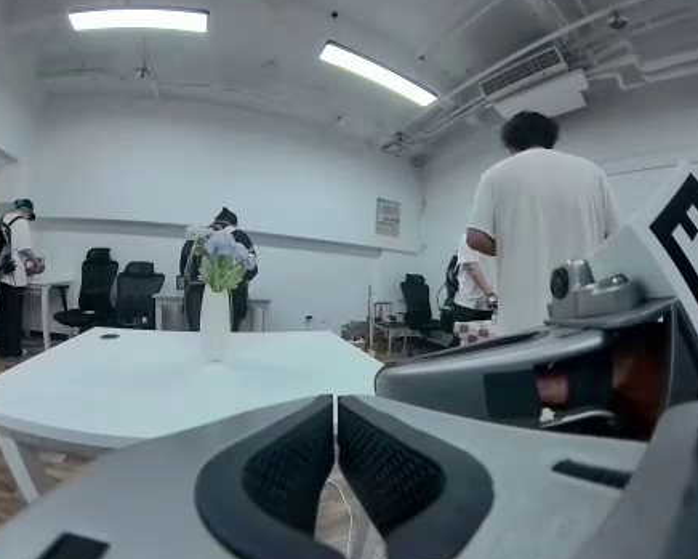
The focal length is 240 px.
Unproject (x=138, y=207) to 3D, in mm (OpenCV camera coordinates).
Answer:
(-2358, -823, 2114)

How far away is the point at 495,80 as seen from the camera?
1.76 meters

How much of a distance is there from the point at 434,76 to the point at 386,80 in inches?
37.21

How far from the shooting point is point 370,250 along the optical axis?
3.57 m

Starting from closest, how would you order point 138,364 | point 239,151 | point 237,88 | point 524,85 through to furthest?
point 138,364
point 524,85
point 237,88
point 239,151

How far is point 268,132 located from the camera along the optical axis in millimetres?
2742

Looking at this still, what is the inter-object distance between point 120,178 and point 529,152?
3.54m

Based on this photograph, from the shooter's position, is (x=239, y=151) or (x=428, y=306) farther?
(x=428, y=306)

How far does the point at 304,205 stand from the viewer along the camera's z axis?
10.004 feet

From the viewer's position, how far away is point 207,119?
2.37m

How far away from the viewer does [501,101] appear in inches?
74.49

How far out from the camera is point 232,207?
2643 mm

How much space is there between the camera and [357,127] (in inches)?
121.85

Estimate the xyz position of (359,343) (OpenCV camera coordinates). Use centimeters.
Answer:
(14.0, 84.2, 311.0)

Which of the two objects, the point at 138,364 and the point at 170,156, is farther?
the point at 170,156

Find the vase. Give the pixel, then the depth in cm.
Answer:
(216,324), 52.8 cm

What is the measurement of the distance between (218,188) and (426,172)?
10.395 ft

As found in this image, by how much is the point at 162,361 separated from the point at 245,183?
2.72m
